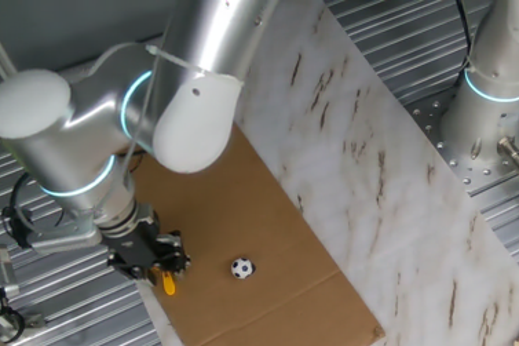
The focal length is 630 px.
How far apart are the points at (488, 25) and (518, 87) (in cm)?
12.1
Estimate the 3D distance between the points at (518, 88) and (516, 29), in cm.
13.5
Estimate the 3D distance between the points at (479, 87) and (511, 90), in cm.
5.3
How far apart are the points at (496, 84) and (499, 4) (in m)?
0.144
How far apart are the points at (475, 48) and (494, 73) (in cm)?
5.2
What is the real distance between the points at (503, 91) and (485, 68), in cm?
5.3
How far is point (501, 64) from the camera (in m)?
1.009
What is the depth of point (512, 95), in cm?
106.8
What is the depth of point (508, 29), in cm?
94.8
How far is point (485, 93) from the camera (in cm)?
107.5
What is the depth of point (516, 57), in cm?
98.9
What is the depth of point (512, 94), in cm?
106.4
